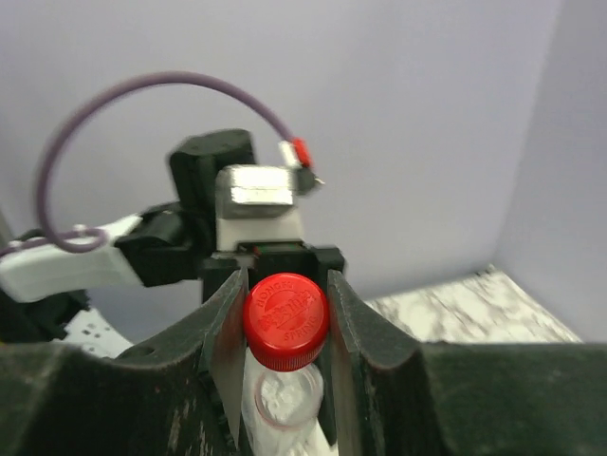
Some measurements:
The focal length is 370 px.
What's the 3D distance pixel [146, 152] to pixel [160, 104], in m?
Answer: 0.086
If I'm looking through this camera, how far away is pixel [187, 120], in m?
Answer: 0.613
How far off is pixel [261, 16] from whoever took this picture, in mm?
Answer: 563
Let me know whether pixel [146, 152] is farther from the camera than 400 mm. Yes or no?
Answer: Yes.
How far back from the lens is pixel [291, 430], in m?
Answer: 0.214
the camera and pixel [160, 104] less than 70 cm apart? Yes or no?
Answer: Yes.
